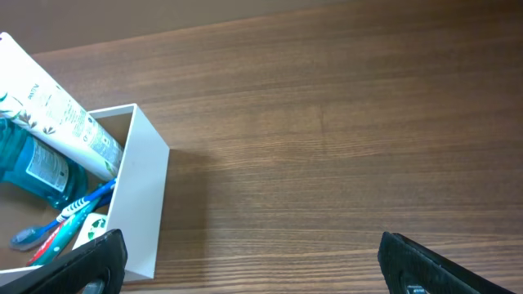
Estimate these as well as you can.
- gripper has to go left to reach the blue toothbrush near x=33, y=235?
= yes
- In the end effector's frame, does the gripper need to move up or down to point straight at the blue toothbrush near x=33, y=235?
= down
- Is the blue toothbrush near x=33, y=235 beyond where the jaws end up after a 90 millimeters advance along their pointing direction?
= yes
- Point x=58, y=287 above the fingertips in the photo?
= no
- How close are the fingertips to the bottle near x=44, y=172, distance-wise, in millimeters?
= 342
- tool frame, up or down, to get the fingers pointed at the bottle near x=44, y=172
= down
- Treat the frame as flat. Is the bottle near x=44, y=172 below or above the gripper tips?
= above
